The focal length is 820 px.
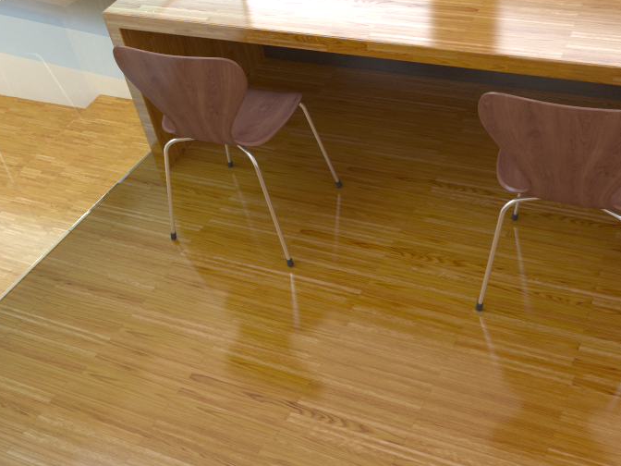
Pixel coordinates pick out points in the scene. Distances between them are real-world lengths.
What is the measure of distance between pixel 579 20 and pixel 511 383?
0.91m

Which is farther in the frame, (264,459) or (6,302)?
(6,302)

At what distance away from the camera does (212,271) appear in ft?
7.98

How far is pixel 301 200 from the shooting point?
2598 mm

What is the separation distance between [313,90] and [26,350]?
138cm

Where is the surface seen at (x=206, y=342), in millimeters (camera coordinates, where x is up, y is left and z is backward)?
(-294, 280, -2237)

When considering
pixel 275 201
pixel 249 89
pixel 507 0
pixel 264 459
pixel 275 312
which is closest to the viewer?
pixel 264 459

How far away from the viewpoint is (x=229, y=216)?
2.59 metres

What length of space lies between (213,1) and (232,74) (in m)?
0.50

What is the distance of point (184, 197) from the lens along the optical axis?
8.86 feet

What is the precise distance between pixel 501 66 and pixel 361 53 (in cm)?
37

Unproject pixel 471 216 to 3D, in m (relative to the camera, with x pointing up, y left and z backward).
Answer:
(0.05, -0.48, -2.42)

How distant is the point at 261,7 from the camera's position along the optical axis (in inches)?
90.4

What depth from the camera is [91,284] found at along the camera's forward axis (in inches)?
97.4

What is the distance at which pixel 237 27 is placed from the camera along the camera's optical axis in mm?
2237

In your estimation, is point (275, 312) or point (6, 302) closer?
point (275, 312)

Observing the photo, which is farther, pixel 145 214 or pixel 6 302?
pixel 145 214

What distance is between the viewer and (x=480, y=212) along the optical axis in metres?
2.43

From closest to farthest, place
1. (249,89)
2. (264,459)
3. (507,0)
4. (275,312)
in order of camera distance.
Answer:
(264,459)
(507,0)
(275,312)
(249,89)

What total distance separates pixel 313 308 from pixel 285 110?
56 cm

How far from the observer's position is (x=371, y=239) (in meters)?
2.42

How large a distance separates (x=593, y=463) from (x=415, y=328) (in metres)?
0.55

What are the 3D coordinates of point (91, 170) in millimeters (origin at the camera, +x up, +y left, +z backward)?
(203, 709, -2673)
